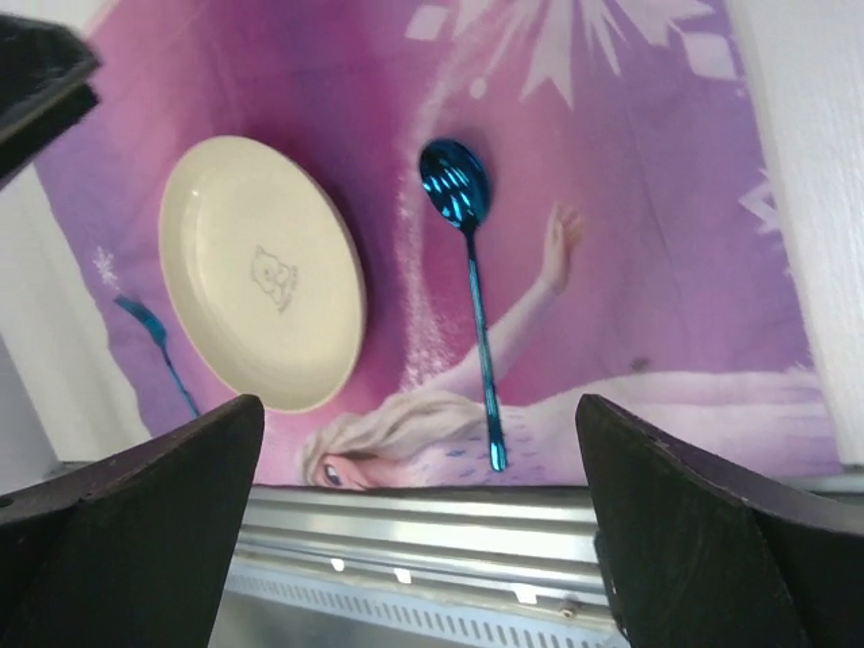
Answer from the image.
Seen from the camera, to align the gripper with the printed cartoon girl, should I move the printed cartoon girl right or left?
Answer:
Left
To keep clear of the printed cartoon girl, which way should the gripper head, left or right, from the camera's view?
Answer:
Left
